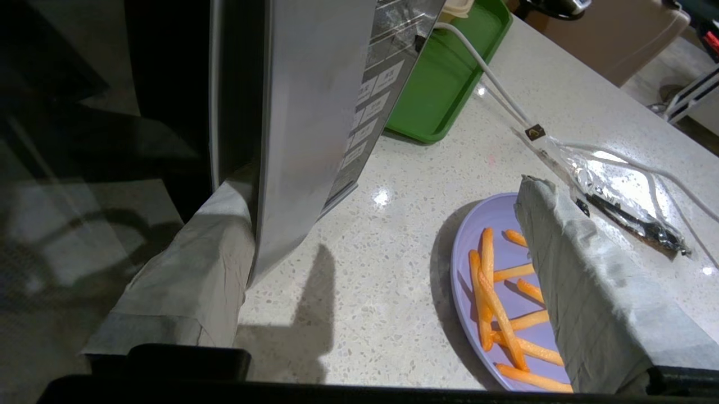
In terms of distance from the camera, does the spot at pixel 564,322 exceed the plate at 505,291? (Y/N) -> N
depth of the spot at pixel 700,133
[millimetres] No need to be exact. Answer in a sentence. -> That's 1903 millimeters.
Can you tell how far the spot at pixel 501,132 is from the camera? [millimetres] No need to be exact. Answer in a sentence. -> I'd estimate 413 millimeters.
The spot at pixel 494,211 closer than the spot at pixel 385,355? (Y/N) -> N
Distance of the spot at pixel 505,35 from the lens? [millimetres] No need to be exact. Tell me briefly. -> Estimated at 530 millimeters.
Camera distance of the spot at pixel 259,358? [millimetres] No need to be exact. Tell me briefly. -> Maybe 224 millimeters.
I'd like to know the distance between the spot at pixel 505,35 and the plate at 505,291. [millimetres] No need to be exact. Tell me briefly. -> Approximately 409 millimeters.
